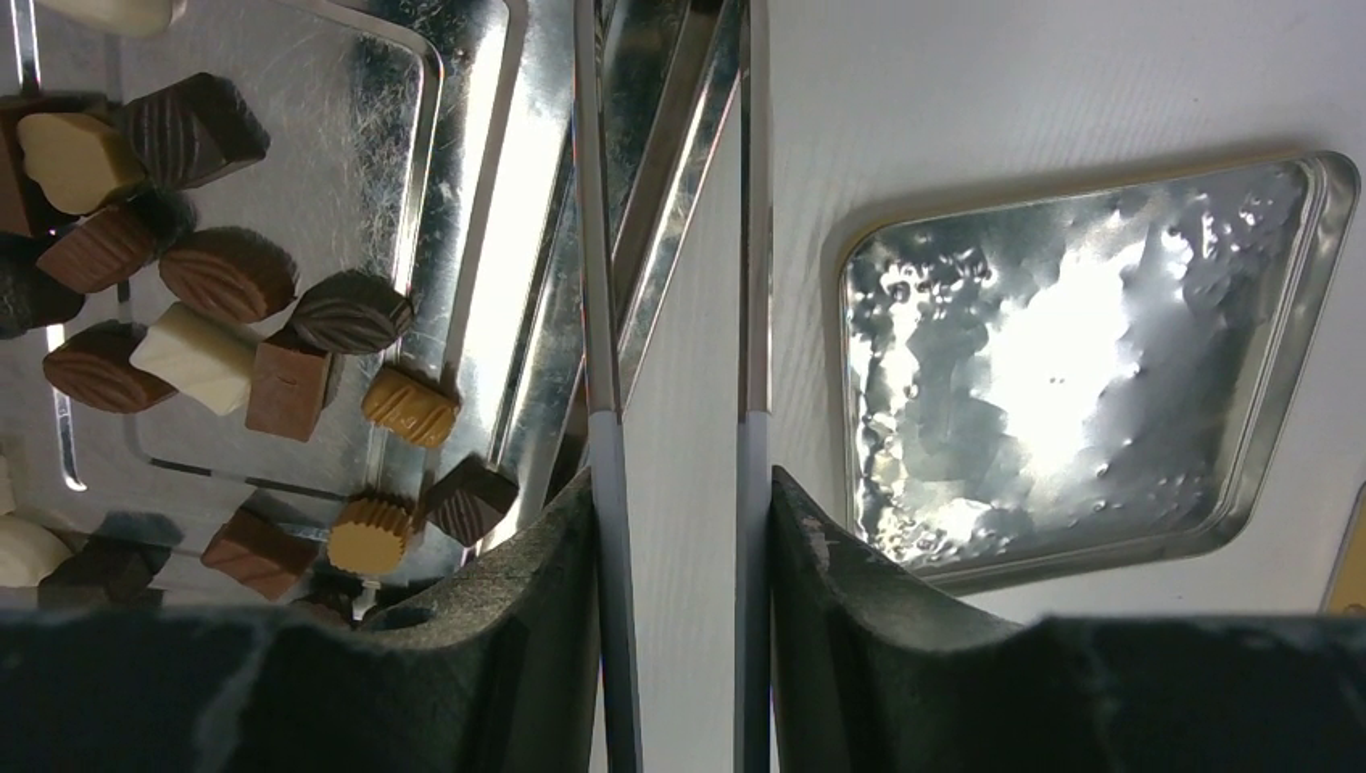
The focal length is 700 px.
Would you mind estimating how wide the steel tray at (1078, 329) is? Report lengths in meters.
0.192m
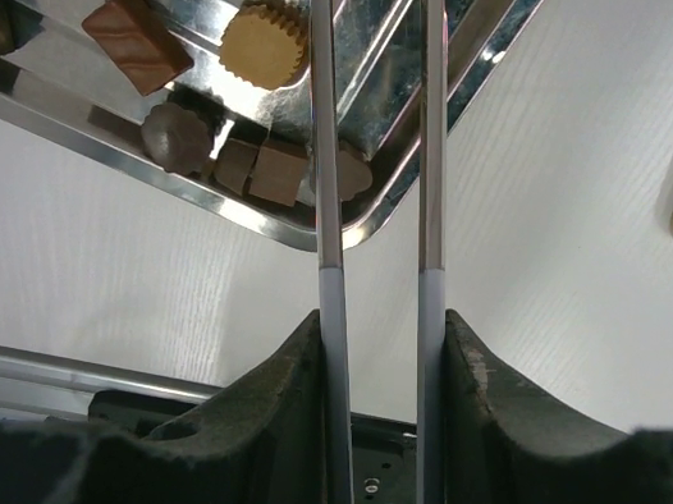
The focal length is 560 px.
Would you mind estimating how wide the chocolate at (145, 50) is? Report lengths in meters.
0.023m
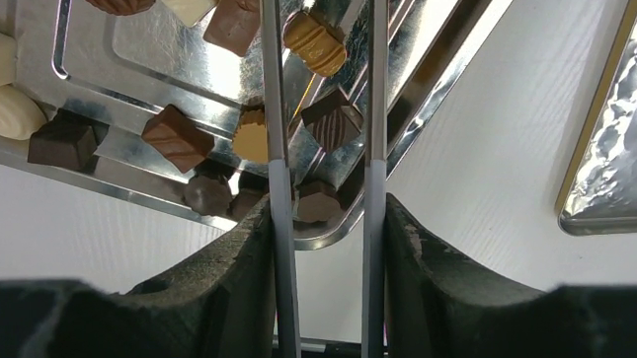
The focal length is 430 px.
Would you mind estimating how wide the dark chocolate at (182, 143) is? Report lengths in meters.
0.024m
